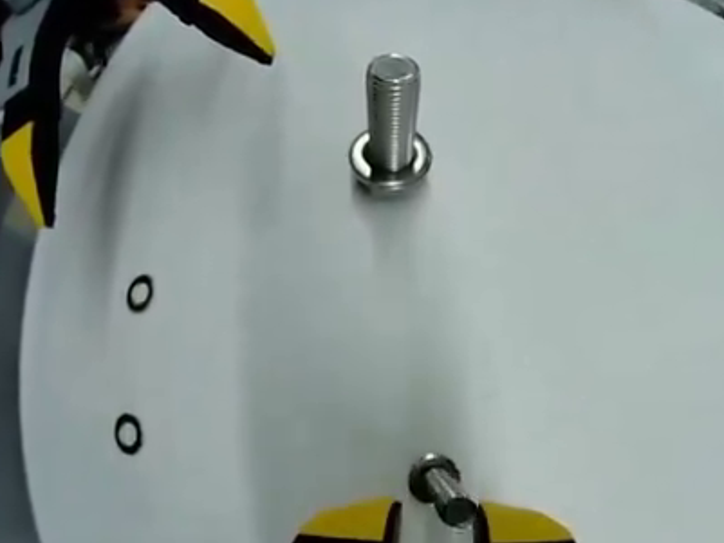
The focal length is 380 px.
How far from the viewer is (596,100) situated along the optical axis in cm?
20.0

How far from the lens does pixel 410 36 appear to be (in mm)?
228

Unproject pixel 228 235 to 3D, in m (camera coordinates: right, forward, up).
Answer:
(-0.064, 0.175, 0.019)

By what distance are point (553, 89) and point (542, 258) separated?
0.128 m

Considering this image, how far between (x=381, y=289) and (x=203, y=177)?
0.383 ft

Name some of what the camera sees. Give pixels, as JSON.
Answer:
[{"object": "small steel bolt", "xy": [443, 487]}]

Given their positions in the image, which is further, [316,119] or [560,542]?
[316,119]

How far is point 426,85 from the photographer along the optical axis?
0.205 m

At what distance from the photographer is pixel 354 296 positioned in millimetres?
157

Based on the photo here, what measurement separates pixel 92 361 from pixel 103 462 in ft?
0.165

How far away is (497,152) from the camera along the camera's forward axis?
0.182 metres

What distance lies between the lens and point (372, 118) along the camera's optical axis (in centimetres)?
13.8

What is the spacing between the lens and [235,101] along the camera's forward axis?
0.699 ft

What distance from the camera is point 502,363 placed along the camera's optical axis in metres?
0.142

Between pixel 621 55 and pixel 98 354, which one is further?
pixel 621 55

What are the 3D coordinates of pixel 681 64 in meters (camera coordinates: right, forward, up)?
(0.286, 0.231, 0.223)

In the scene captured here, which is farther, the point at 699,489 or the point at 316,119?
the point at 316,119

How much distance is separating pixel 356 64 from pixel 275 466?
224 mm
